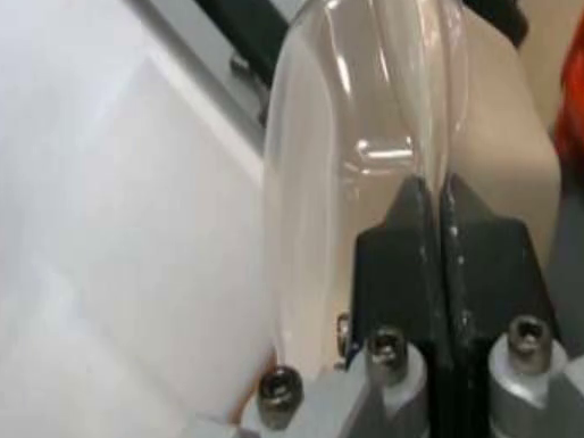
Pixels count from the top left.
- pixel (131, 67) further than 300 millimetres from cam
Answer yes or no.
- yes
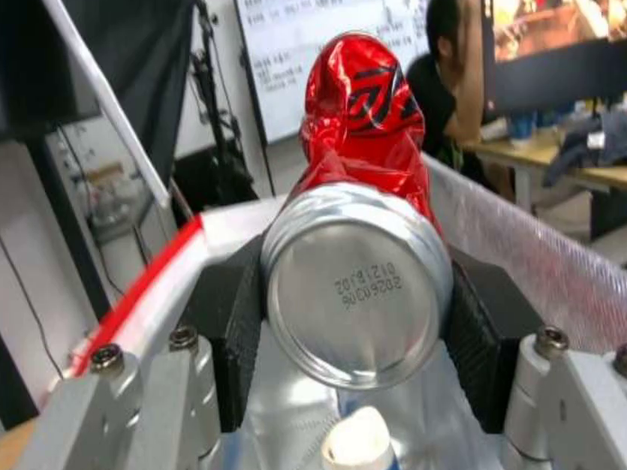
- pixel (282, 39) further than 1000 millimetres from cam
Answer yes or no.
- yes
